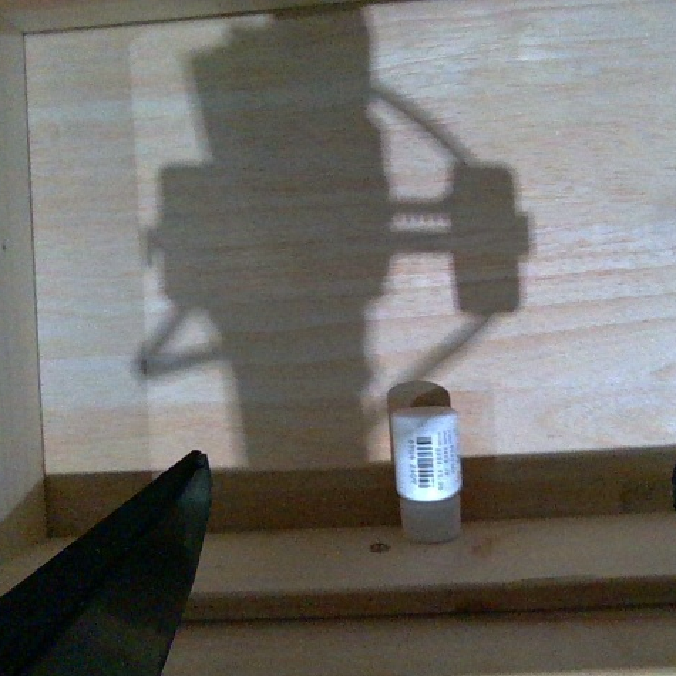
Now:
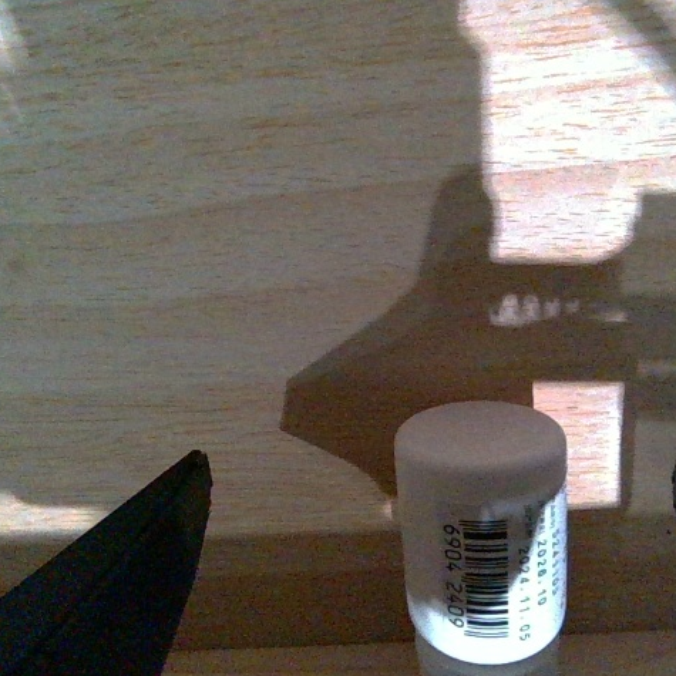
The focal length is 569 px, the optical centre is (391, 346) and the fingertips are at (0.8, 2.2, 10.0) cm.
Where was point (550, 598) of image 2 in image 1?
[450, 473]
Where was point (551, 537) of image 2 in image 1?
[449, 447]
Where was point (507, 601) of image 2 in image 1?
[432, 470]
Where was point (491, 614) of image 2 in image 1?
[427, 476]
